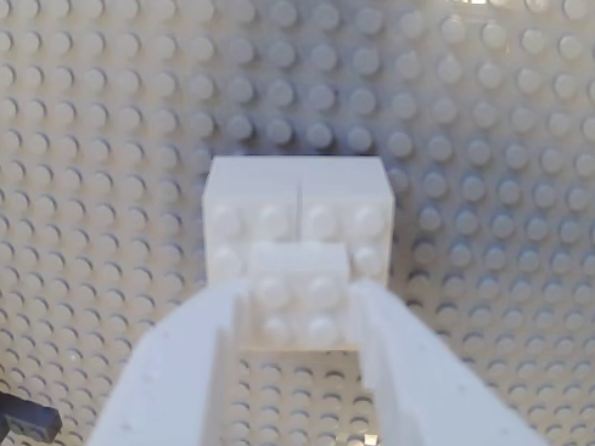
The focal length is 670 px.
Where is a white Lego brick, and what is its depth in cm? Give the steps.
Location: (298, 305)
Edge pixels: (296, 242), (296, 349)
Span in pixels = 349 − 242 = 107 px
Actual span ≈ 1.9 cm
Distance from the camera = focal length × actual span ÷ span in pixels = 670 × 1.9 ÷ 107 = 11.9 cm
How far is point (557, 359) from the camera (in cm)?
14.8
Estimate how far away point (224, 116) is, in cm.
13.9
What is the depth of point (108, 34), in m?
0.136
